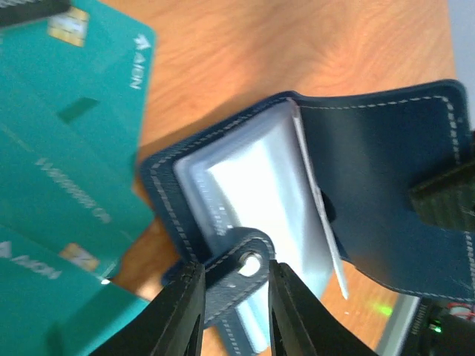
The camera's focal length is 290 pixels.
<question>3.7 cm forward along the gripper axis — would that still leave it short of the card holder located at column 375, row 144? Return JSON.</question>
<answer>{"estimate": false}</answer>
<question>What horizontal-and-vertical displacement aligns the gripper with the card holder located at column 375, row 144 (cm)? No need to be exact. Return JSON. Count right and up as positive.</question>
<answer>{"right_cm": 5, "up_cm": 4}</answer>
